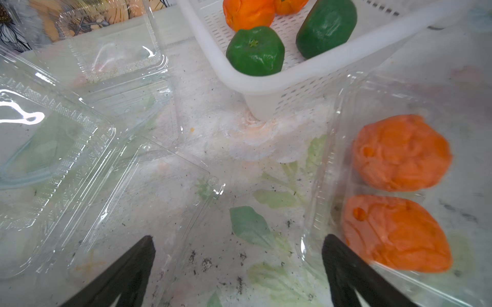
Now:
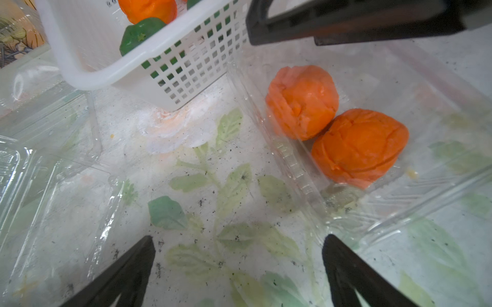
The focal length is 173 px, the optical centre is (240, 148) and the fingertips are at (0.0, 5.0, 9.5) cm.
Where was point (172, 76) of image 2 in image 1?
[293, 91]
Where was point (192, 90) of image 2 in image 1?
[290, 105]
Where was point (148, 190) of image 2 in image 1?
[230, 196]
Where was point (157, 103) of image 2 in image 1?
[253, 111]
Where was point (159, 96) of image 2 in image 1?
[269, 106]
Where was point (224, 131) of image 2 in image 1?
[315, 154]
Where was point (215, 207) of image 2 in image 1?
[305, 232]
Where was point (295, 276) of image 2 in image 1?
out of view
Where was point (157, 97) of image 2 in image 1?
[264, 106]
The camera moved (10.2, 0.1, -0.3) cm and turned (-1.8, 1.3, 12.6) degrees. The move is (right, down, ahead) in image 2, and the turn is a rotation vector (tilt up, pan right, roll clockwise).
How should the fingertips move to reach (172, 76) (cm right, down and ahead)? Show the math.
Same point in image 1: (293, 91)
Lens distortion: small
With the camera's turn undone = (293, 91) rotated by (1.8, -1.3, -12.6) degrees = (275, 75)
Parallax in x = 275 − 172 = 103 px
Pixels from centre = 275 − 240 = 35 px
Depth = (focal length × move right − pixels from centre × move ahead) / parallax = (173 × 10.2 − 35 × (-0.3)) / 103 = (1764.6 − (-10.5)) / 103 = 1775.1 / 103 = 17.2 cm
Right of the camera ≈ -6.8 cm
Down from the camera ≈ -6.7 cm
From the fingertips = (right, down, depth) − fingertips = (-6.8, -6.7, 17.2) − (0.0, 5.0, 9.5) = (-6.8, -11.7, 7.7) cm
Between the fingers? no
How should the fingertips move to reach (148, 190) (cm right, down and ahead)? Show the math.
Same point in image 1: (230, 196)
Lens distortion: small
With the camera's turn undone = (230, 196) rotated by (1.8, -1.3, -12.6) degrees = (236, 192)
Parallax in x = 236 − 148 = 88 px
Pixels from centre = 236 − 240 = -4 px
Depth = (focal length × move right − pixels from centre × move ahead) / parallax = (173 × 10.2 − (-4) × (-0.3)) / 88 = (1764.6 − 1.2) / 88 = 1763.4 / 88 = 20.0 cm
Right of the camera ≈ -10.6 cm
Down from the camera ≈ 4.6 cm
From the fingertips = (right, down, depth) − fingertips = (-10.6, 4.6, 20.0) − (0.0, 5.0, 9.5) = (-10.6, -0.4, 10.5) cm
Between the fingers? no
